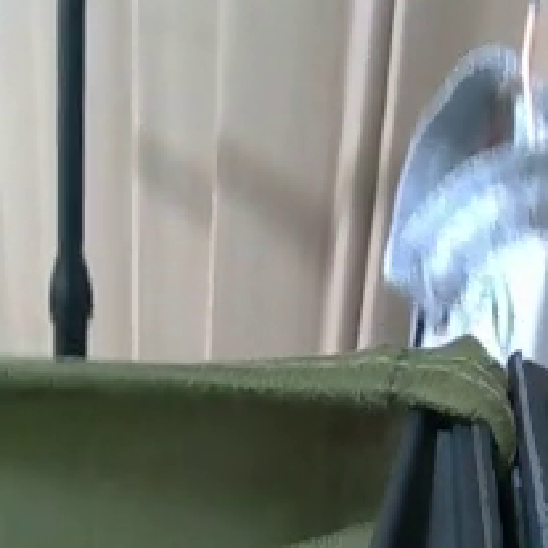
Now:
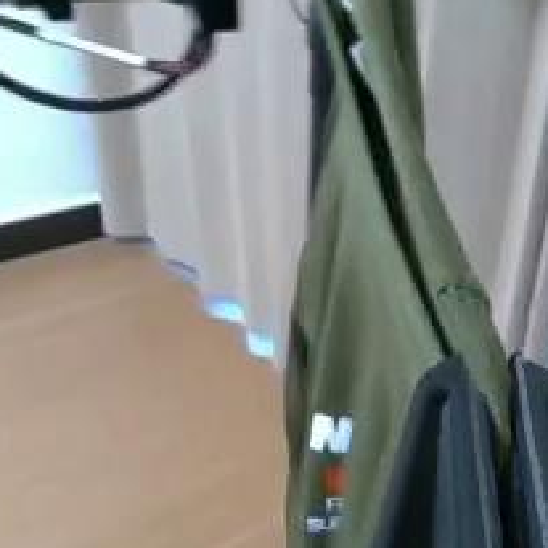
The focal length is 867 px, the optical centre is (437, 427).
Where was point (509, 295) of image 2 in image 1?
out of view
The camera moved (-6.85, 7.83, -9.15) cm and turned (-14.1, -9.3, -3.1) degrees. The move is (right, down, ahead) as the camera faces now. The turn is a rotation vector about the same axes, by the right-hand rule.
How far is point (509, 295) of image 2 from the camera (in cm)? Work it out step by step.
In image 1: out of view, so can't triangulate
Depth ≈ 100.2 cm
